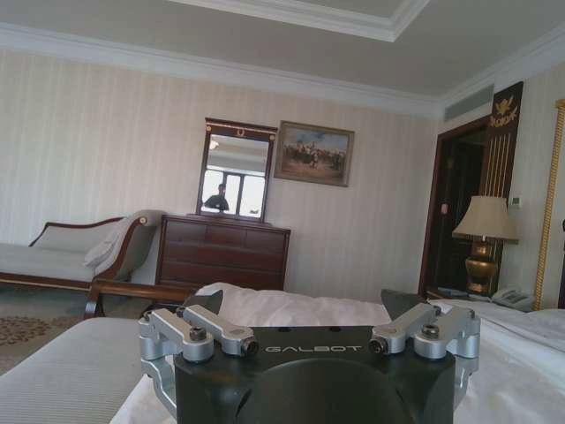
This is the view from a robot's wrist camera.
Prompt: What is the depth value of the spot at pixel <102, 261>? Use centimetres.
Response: 283.5 cm or so.

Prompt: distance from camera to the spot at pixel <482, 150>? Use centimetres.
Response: 357.5 cm.

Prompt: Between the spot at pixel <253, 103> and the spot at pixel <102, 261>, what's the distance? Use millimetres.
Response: It's about 2097 mm.

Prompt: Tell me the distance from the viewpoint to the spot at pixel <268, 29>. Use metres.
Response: Looks like 2.830 m.

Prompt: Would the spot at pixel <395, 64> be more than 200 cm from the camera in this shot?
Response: Yes.

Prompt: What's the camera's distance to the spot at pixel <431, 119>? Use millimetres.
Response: 3866 mm from the camera.

